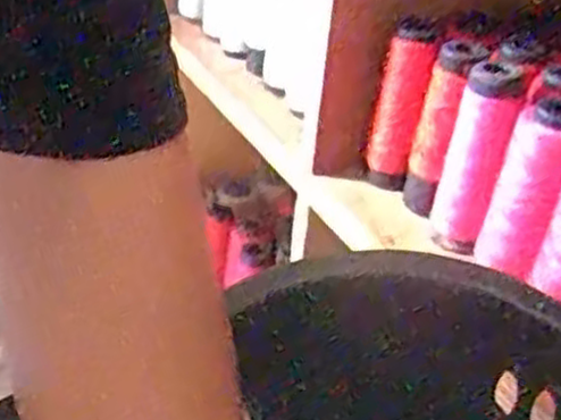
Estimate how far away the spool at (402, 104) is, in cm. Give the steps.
Edges: (420, 20), (377, 186)
Actual size: about 11.4 cm
Apparent size = sqrt((420 - 377)^2 + (186 - 20)^2) = 171 px
Focal length: about 880 px
Distance from the camera = focal length * actual size / apparent size = 880 * 11.4 / 171 = 58.7 cm
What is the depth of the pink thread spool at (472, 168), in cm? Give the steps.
Edges: (505, 62), (442, 248)
Actual size: about 12.2 cm
Apparent size = sqrt((505 - 442)^2 + (248 - 62)^2) = 196 px
Distance from the camera = focal length * actual size / apparent size = 880 * 12.2 / 196 = 54.8 cm
